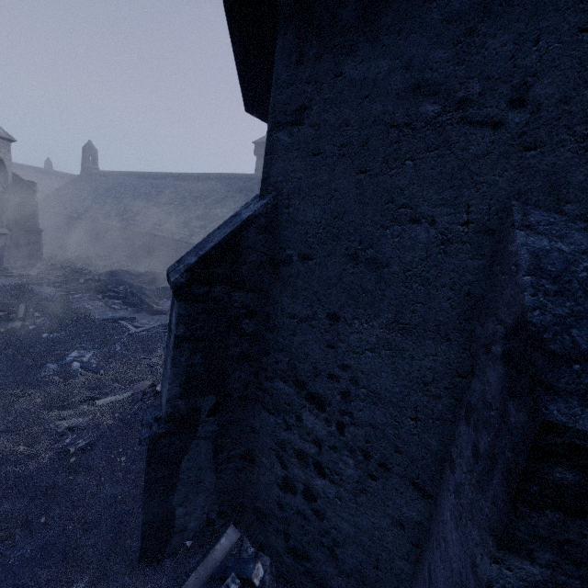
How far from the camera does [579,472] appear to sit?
4.64ft

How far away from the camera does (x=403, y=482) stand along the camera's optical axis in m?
2.85

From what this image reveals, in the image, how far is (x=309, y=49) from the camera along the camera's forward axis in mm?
2994

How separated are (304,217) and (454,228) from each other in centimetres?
147

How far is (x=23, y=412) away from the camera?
635 centimetres

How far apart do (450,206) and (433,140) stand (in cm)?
57

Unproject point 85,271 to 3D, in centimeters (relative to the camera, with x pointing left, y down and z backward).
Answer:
(1321, -143, -1866)

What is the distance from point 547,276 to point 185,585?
16.1 feet

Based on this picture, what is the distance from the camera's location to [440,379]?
2572 mm

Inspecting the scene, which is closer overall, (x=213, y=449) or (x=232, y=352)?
(x=232, y=352)

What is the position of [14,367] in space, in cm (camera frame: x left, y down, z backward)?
(773, 204, -812)

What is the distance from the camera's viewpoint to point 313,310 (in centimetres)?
325

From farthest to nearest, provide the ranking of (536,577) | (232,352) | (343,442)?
(232,352), (343,442), (536,577)

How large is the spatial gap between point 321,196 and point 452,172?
122 cm

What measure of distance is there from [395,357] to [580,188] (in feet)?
5.95

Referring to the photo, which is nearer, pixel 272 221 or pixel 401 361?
pixel 401 361

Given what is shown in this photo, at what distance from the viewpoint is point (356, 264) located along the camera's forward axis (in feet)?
9.56

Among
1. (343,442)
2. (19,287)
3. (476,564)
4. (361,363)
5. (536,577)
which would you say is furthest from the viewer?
(19,287)

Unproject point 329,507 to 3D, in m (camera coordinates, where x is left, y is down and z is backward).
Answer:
(-0.41, 2.45, -3.38)

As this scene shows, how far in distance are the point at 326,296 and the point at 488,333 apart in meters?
1.49

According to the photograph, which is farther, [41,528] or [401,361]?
[41,528]

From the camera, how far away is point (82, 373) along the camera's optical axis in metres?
7.50

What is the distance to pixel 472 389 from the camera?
2.29 m
